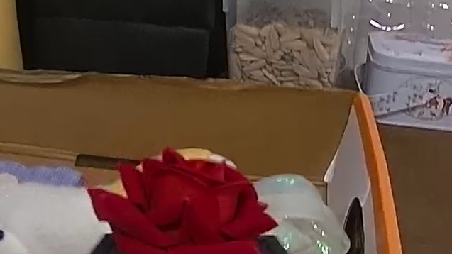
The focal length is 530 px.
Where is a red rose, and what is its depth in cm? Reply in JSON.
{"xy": [188, 219], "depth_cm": 12.8}
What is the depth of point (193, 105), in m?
0.34
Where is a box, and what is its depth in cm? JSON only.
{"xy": [421, 85], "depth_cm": 41.8}
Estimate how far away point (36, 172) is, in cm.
34.1
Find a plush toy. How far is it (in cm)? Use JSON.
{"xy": [26, 225], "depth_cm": 20.9}
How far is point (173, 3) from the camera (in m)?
0.47
